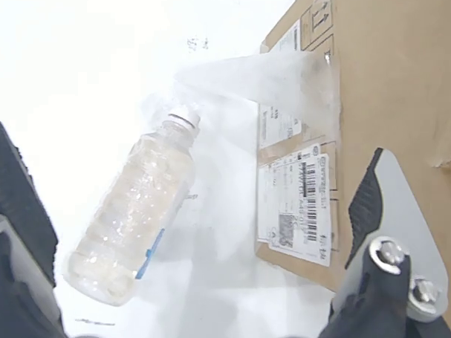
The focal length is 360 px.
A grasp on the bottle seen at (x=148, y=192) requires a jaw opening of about 0.063 meters.
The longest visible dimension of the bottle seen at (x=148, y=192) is 0.194 meters.
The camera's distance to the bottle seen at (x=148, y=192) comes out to 0.320 meters.
